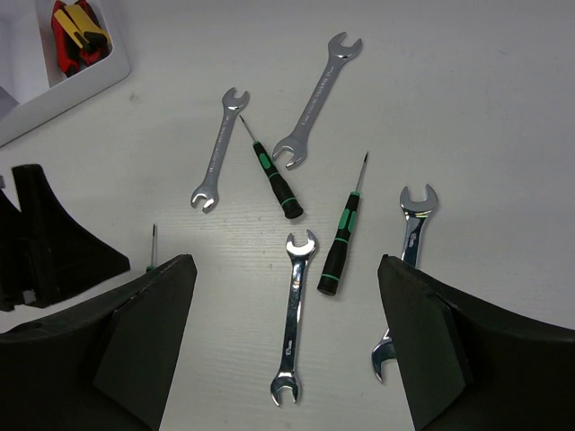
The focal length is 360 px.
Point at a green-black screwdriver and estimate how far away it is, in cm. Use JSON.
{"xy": [334, 265], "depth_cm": 30.3}
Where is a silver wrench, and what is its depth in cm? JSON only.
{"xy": [300, 255], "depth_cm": 32.4}
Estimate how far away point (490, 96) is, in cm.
33.8
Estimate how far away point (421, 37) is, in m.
0.383
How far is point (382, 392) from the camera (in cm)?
27.0
